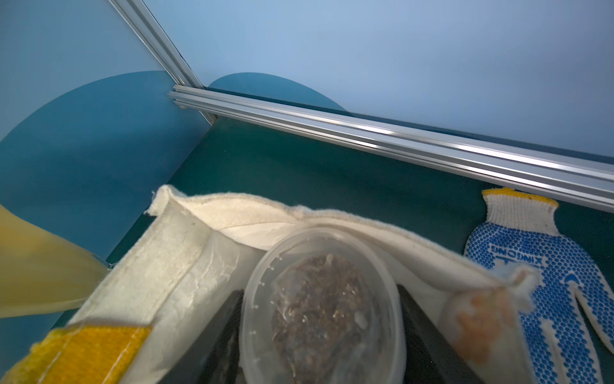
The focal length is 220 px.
Weighing the spot at (360, 38) against the spot at (54, 152) for camera distance, the nearer is the spot at (360, 38).
The blue-dotted glove at pixel (548, 283) lies at roughly 23.1 centimeters from the camera.
The spot at (460, 101) appears at a camera distance of 26.9 centimeters.
Between the spot at (154, 124) and the spot at (264, 20), the more distant from the lens is the spot at (154, 124).
In this image, the depth of the spot at (300, 94) is roughly 39.3 centimeters.
The spot at (116, 178) is at a depth of 44.2 centimeters.
